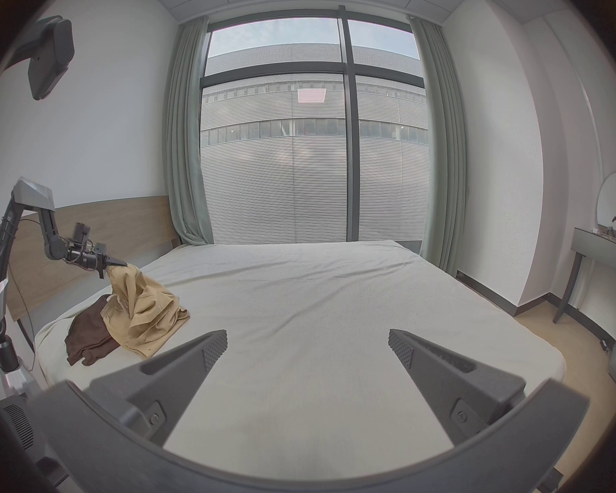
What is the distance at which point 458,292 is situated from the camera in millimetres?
614

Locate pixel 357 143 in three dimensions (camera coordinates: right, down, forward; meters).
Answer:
(0.409, -0.847, 1.286)

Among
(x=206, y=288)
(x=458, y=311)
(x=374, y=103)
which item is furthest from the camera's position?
(x=374, y=103)

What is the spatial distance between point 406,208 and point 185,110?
215.4 centimetres

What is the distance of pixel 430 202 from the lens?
133.5 centimetres

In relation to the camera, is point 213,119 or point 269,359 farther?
point 213,119

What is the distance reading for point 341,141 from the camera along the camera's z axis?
1.408m

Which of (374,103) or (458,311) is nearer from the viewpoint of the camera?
(458,311)

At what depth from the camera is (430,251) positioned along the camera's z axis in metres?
1.409

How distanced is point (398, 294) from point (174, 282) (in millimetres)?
1050

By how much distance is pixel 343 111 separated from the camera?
1.327 metres

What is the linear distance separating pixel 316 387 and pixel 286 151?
158.8 cm

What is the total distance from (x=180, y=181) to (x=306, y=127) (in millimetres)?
1188

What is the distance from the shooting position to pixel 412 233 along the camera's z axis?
150.2 cm

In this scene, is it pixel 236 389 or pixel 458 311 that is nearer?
pixel 236 389

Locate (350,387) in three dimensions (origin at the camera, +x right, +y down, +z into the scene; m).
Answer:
(0.093, 0.305, 0.313)

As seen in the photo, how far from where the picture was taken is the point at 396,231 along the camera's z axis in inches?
59.11

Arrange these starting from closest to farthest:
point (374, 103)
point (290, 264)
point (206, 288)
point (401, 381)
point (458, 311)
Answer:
1. point (401, 381)
2. point (458, 311)
3. point (206, 288)
4. point (290, 264)
5. point (374, 103)

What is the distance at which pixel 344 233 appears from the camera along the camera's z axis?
163.9 cm

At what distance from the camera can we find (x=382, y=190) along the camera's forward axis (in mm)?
1414

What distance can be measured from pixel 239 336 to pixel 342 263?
2.276 ft

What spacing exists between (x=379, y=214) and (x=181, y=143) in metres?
1.829

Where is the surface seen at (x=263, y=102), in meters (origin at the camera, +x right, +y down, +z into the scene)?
(-0.401, -1.289, 1.272)
